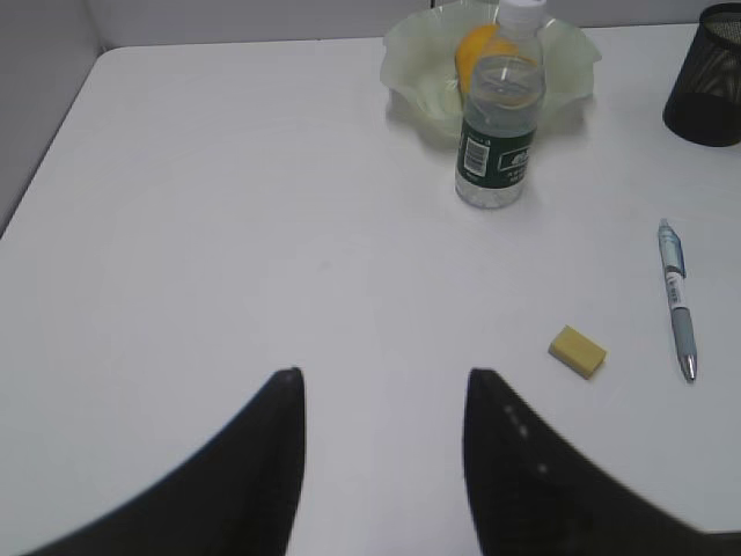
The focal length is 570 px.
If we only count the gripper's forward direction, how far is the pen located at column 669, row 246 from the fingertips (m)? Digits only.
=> 0.323
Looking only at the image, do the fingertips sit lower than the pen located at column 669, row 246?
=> yes
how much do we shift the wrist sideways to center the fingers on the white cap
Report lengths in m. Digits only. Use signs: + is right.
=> 0.094
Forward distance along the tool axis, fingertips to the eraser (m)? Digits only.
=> 0.242
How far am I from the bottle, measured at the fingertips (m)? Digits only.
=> 0.347
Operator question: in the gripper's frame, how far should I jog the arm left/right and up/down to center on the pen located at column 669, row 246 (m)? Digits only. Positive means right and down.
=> (0.228, 0.076)
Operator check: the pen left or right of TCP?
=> right
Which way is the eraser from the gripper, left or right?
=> right
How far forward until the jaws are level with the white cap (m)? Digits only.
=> 0.316
